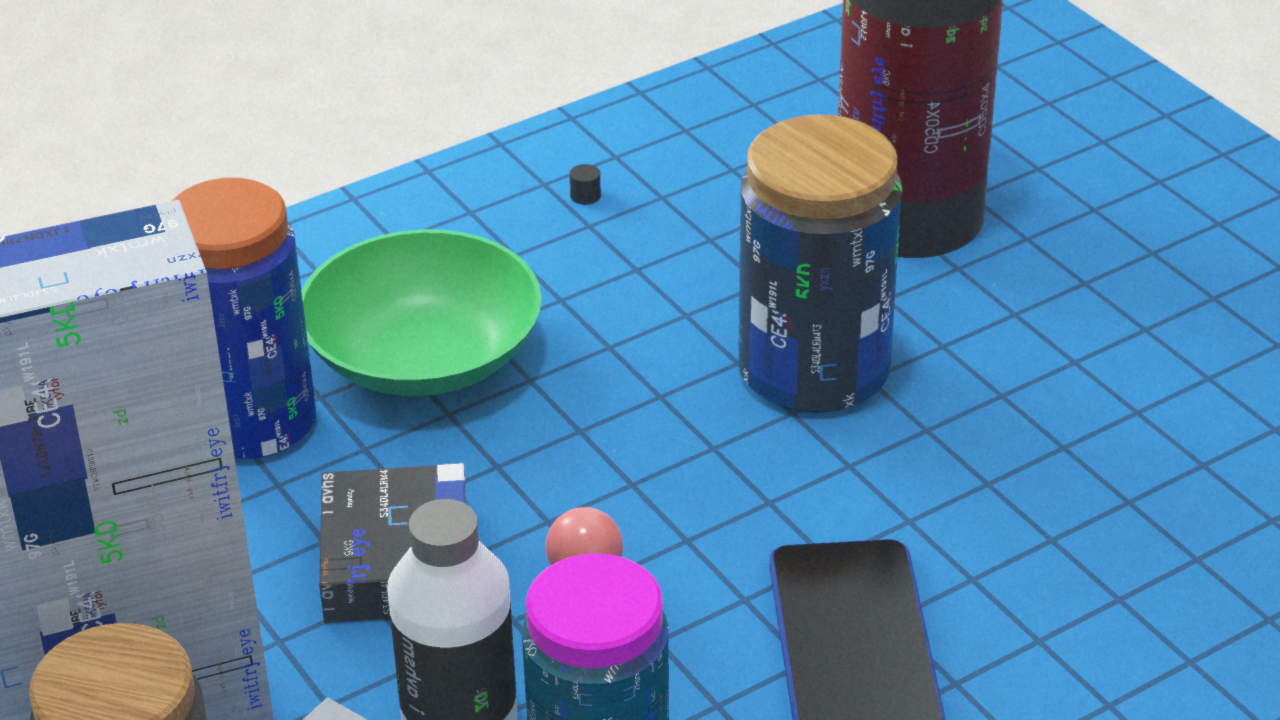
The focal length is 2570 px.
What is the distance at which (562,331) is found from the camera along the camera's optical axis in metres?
1.433

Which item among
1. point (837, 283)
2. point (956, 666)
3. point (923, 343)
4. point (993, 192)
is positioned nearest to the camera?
point (956, 666)

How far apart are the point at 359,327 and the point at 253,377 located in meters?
0.125

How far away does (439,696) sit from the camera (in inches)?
45.75

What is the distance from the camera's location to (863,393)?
1370 millimetres

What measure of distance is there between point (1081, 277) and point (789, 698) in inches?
14.68

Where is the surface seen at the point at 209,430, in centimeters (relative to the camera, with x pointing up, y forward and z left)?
(-3.0, 107.9, 18.1)

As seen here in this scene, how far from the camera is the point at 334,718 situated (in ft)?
3.317

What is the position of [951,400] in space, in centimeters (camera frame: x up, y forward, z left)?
(-2.2, 138.3, -16.7)

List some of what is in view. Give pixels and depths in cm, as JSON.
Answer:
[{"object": "bottle", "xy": [451, 621], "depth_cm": 113.3}, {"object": "bowl", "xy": [420, 311], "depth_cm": 144.2}]

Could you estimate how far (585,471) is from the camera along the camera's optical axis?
1342mm

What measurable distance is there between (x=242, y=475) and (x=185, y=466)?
0.258 m

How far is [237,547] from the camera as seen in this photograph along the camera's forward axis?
1.124 metres

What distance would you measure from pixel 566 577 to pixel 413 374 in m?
0.305

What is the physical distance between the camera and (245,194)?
1.296m

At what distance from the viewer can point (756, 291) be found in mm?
1339

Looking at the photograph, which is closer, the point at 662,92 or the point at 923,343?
the point at 923,343

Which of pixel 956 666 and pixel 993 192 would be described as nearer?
pixel 956 666
